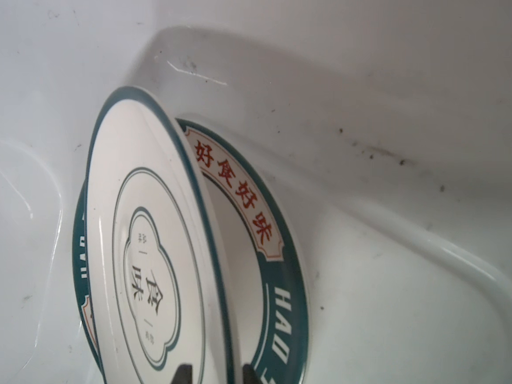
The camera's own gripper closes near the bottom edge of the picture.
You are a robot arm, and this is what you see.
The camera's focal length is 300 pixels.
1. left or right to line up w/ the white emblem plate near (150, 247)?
Left.
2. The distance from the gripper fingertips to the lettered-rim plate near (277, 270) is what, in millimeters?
50 millimeters.
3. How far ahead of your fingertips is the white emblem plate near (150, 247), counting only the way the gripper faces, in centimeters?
5.4 centimeters.
